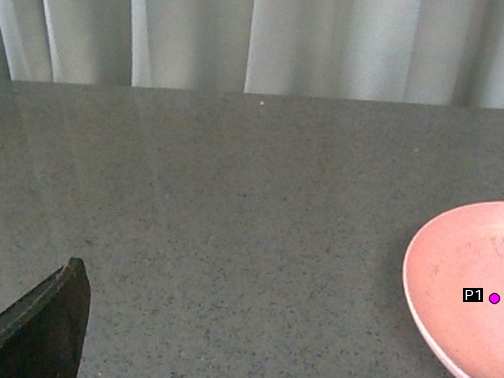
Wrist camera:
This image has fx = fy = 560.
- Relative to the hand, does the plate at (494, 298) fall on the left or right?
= right
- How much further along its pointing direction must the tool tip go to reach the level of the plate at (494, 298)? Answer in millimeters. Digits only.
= 236
